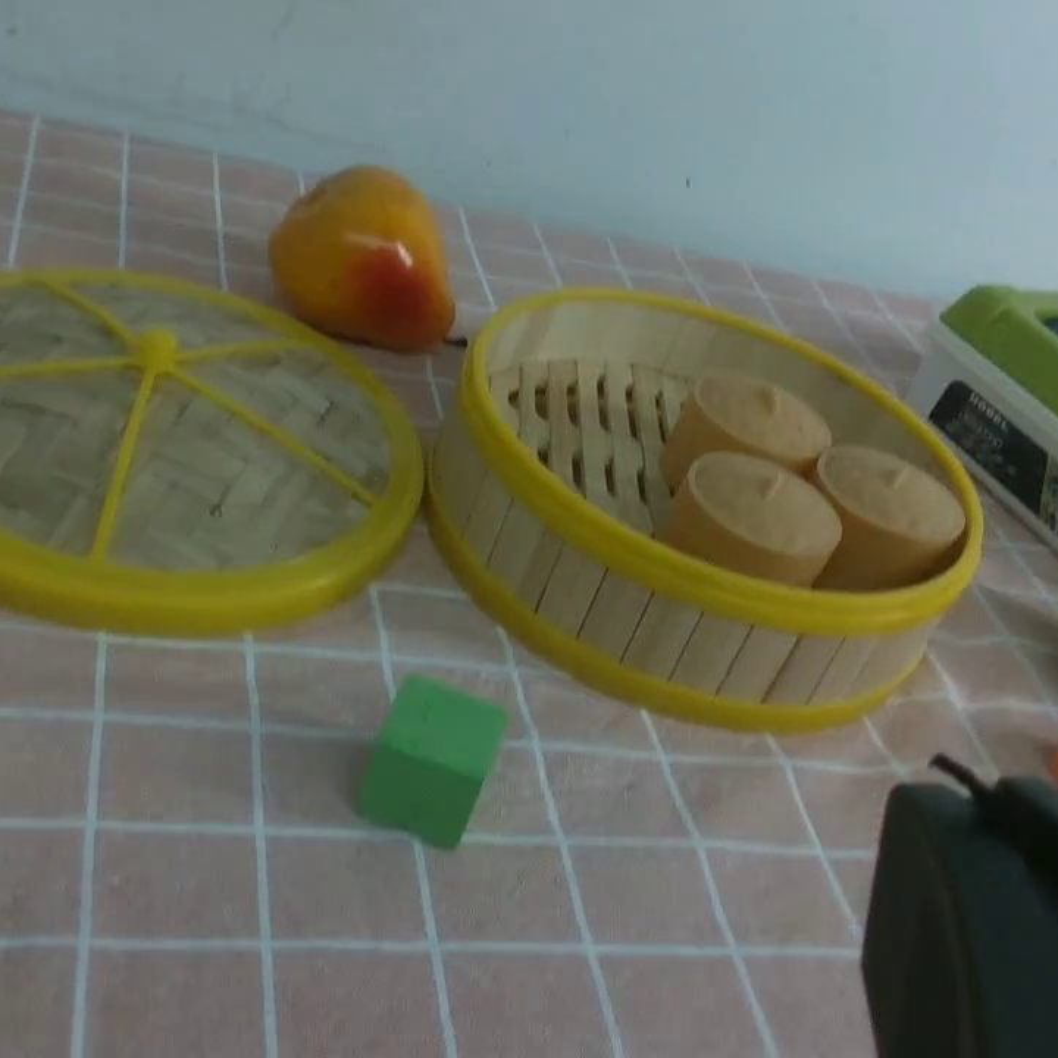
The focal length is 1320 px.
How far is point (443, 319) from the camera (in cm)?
61.6
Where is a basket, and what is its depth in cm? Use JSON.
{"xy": [722, 648], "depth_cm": 46.1}
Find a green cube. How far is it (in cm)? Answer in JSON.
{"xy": [441, 732], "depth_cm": 39.8}
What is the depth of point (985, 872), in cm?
9.8
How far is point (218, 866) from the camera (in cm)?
37.8
